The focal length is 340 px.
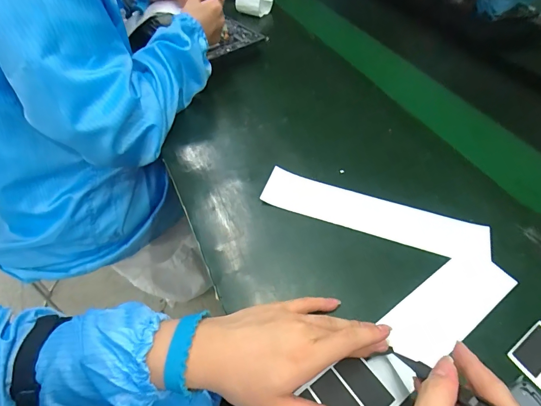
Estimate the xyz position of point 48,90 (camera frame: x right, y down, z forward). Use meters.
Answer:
(-0.251, -0.127, 0.386)

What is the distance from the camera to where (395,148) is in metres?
0.502

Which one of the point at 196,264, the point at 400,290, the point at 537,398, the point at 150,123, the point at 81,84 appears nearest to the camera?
the point at 537,398

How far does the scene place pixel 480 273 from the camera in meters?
0.364

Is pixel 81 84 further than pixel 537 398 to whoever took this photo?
Yes

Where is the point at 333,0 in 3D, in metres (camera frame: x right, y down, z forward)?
(0.271, -0.873, 1.468)

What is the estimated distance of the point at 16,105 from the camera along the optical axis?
42.8 centimetres

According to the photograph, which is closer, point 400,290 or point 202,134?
point 400,290

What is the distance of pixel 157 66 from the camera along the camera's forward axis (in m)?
0.496

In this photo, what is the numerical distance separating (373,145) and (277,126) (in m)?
0.146

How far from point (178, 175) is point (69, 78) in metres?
0.165

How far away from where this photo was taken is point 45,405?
0.278m

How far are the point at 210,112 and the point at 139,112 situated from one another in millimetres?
145

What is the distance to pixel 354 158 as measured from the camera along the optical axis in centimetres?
48.8

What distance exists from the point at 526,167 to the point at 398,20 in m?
0.699

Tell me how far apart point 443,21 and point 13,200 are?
1245mm

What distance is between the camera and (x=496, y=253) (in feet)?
1.247

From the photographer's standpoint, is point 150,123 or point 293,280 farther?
point 150,123

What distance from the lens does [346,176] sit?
46.2 centimetres

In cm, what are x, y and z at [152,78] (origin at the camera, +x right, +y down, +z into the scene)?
(-17.2, -18.1, 49.4)

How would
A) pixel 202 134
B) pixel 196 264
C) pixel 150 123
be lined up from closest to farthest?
pixel 150 123 < pixel 202 134 < pixel 196 264

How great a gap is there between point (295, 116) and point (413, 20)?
0.823 metres

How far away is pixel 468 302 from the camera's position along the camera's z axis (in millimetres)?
343
